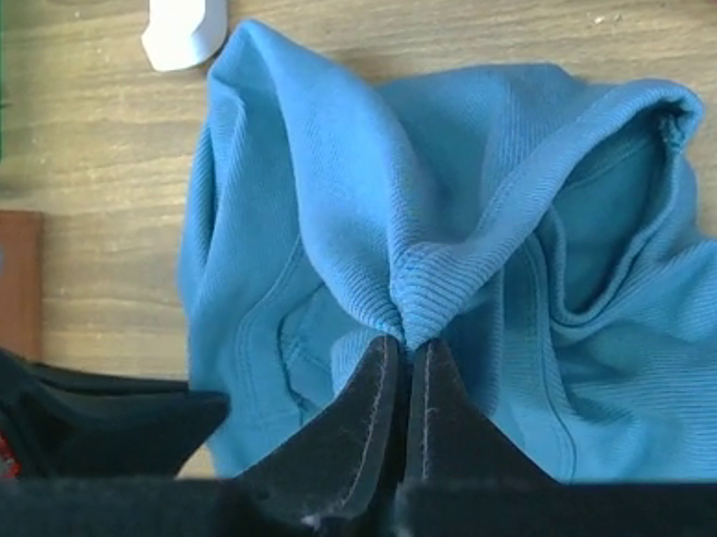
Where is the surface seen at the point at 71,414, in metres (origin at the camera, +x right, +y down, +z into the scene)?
(-0.085, 0.043, 0.226)

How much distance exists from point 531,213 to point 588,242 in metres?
0.083

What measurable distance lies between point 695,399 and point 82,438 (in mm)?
197

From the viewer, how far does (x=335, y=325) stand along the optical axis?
0.304 meters

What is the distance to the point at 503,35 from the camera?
11.41 inches

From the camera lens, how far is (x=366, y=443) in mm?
92

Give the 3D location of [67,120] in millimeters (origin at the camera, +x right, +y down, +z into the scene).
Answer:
(-153, -79, 402)

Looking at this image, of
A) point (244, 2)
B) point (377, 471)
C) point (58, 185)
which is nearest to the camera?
point (377, 471)

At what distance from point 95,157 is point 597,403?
0.943 ft

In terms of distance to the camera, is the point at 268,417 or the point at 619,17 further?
the point at 268,417

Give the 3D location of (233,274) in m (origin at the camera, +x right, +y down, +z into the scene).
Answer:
(-0.048, 0.002, 0.291)

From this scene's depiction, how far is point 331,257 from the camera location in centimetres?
17.4

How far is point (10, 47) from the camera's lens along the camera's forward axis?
0.419 metres

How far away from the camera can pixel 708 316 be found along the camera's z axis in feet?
0.750

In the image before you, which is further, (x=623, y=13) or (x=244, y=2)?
(x=244, y=2)

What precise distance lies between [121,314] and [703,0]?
311mm

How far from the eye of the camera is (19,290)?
0.406 meters

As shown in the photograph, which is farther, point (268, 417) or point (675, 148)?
point (268, 417)

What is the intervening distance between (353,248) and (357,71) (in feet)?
0.557

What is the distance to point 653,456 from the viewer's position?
229mm

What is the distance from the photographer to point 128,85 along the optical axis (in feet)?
1.251

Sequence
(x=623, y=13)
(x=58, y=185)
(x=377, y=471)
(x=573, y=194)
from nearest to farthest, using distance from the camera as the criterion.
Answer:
(x=377, y=471)
(x=573, y=194)
(x=623, y=13)
(x=58, y=185)

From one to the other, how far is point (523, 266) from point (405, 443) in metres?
0.147
